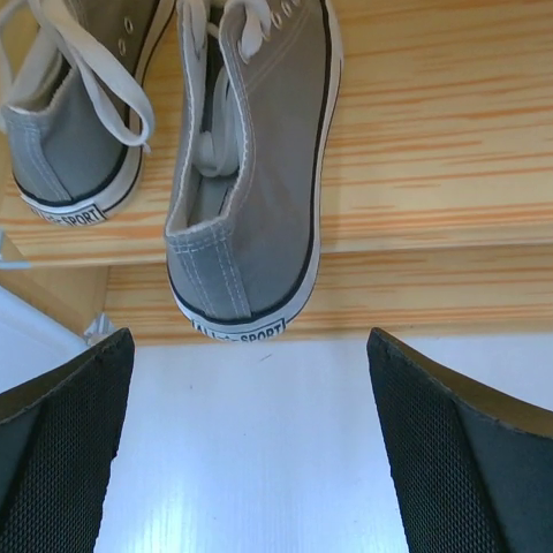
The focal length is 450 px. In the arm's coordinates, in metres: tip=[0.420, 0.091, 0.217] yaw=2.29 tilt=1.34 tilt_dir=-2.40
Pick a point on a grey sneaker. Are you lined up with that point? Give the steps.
Grey sneaker: at (263, 62)
Going straight down, the gripper lands at: (289, 430)
Offset right in the picture ~ 0.009 m, after correcting for the viewing angle (in raw pixels, the point is left of the landing spot)
Offset up in the picture ~ 0.128 m
Picture right, in the arm's axes = (cos(yaw), sin(yaw)) = (cos(2.29), sin(2.29)) = (-0.659, 0.752)
Picture up, in the arm's axes = (-sin(yaw), cos(yaw)) = (-0.752, -0.659)
Move = offset right * picture right + offset up * picture up = 0.009 * (-0.659, 0.752) + 0.128 * (-0.752, -0.659) = (-0.102, -0.078) m
Goal = tip + move = (0.420, 0.091) + (-0.102, -0.078) = (0.318, 0.013) m
Distance to move = sqrt((-0.102)**2 + (-0.078)**2) = 0.128 m
Lined up (within 0.02 m)? 0.128 >= 0.02, so no
